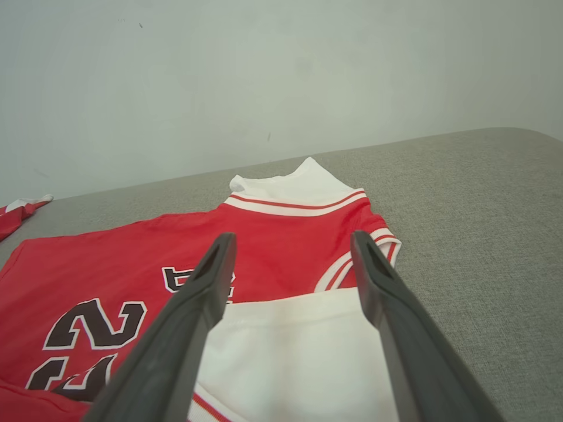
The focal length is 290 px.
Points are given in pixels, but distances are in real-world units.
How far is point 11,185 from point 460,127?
3.389ft

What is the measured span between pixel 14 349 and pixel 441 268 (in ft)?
1.11

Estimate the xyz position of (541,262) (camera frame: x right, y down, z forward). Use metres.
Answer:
(0.188, 0.038, 0.192)

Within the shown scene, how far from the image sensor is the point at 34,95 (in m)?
0.60

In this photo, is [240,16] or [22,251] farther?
[240,16]

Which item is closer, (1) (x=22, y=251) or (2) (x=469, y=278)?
(2) (x=469, y=278)

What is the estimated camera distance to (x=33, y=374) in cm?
21.5

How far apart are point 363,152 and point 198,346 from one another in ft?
1.29

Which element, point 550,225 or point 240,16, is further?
point 240,16

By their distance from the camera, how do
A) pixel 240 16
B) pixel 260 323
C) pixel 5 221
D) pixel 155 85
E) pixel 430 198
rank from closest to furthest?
1. pixel 260 323
2. pixel 430 198
3. pixel 5 221
4. pixel 240 16
5. pixel 155 85

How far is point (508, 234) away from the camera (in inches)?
8.70

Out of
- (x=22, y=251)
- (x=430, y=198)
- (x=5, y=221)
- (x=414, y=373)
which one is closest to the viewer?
(x=414, y=373)

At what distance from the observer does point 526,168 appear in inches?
11.70

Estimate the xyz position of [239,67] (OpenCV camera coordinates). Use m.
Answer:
(-0.077, -0.267, 0.537)

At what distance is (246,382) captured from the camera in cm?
16.9

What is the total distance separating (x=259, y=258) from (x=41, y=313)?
0.20 m

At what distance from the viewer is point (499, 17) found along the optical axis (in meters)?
0.45

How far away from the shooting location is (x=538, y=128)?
535mm

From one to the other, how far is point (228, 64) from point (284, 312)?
1.610 feet

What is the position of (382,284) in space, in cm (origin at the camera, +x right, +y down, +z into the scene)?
(2.8, 2.0, 7.7)

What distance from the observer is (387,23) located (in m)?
0.48

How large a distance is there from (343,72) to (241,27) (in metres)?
0.20

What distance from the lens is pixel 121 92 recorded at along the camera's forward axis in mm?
581
